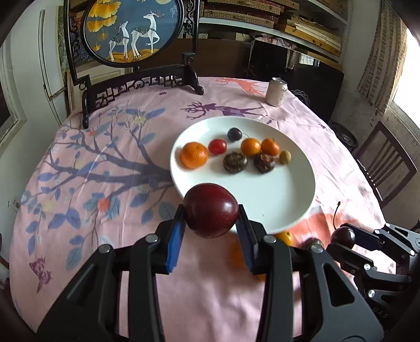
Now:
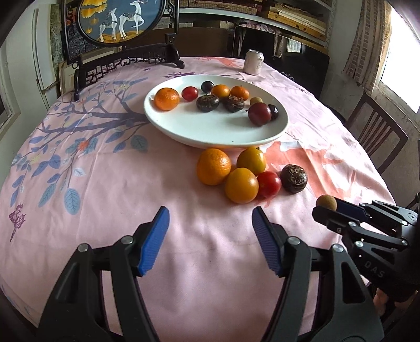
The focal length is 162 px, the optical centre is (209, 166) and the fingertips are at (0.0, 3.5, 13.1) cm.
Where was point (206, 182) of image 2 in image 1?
[239, 263]
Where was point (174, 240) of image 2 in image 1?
[213, 312]
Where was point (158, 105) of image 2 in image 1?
[184, 162]
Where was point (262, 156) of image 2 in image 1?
[290, 232]
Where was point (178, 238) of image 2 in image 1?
[215, 311]
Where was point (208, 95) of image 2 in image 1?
[236, 151]
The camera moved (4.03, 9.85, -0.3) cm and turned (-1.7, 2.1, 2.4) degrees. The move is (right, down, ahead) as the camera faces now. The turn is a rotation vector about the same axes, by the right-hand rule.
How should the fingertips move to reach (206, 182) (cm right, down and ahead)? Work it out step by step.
Same point in image 1: (239, 263)
Lens distortion: too large to triangulate
Estimated depth ≈ 17.4 cm
Right of the camera = (x − centre x) × depth ÷ focal length = (206 − 209) × 17.4 ÷ 162 = -0.3 cm
Down from the camera = (y − centre y) × depth ÷ focal length = (182 − 166) × 17.4 ÷ 162 = 1.7 cm
Offset = (right, down, depth) − fingertips = (-0.3, 1.7, 17.4) − (0.0, 3.5, 13.1) = (-0.3, -1.8, 4.3) cm
If I closed now, would that point be between the fingertips? no
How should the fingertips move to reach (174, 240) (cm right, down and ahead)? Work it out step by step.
Same point in image 1: (213, 312)
Lens distortion: too large to triangulate
Estimated depth ≈ 14.2 cm
Right of the camera ≈ -3.4 cm
Down from the camera ≈ 7.1 cm
Offset = (right, down, depth) − fingertips = (-3.4, 7.1, 14.2) − (0.0, 3.5, 13.1) = (-3.4, 3.6, 1.1) cm
If I closed now, would that point be between the fingertips? no
